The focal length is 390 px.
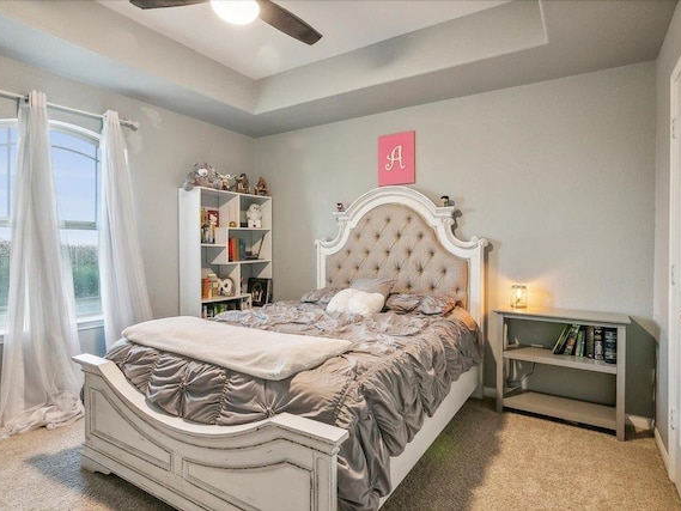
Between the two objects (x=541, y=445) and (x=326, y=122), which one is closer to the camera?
(x=541, y=445)

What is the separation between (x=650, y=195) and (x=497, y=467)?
191 cm

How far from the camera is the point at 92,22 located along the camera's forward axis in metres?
2.39

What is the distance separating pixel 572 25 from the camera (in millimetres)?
2047

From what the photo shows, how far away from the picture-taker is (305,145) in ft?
12.7

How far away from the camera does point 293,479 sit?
125cm

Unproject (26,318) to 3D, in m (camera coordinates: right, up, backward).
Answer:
(-2.03, -0.41, -2.56)

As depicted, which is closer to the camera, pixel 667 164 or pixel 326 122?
pixel 667 164

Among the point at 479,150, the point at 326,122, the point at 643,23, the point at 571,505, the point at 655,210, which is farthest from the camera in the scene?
the point at 326,122

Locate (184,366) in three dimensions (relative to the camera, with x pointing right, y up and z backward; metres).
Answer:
(-0.67, -0.48, -1.68)

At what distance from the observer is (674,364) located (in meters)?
1.84

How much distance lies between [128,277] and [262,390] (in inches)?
81.8

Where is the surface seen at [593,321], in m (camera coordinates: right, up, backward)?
(1.51, -0.39, -2.30)

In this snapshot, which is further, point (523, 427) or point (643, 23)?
point (523, 427)

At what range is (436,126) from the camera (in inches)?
125

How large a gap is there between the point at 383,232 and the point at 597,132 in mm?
1662

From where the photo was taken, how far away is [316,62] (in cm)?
312

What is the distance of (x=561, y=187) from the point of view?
268 centimetres

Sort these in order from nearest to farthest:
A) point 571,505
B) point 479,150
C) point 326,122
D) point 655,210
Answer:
point 571,505 → point 655,210 → point 479,150 → point 326,122

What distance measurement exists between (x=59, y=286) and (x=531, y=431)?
319 centimetres

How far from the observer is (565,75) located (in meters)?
2.63

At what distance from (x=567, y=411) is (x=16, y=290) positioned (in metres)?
3.56

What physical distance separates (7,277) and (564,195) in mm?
3792
